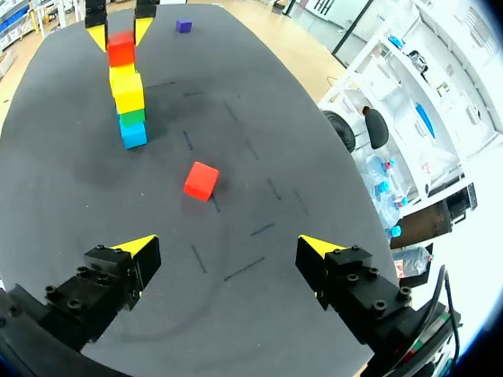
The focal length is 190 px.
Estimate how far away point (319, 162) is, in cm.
30.6
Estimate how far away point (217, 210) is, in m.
0.22
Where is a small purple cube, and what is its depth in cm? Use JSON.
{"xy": [184, 24], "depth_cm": 35.3}
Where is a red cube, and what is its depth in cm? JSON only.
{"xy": [200, 183], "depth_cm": 20.2}
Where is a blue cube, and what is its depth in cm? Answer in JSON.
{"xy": [134, 137], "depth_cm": 20.9}
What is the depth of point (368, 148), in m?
0.99
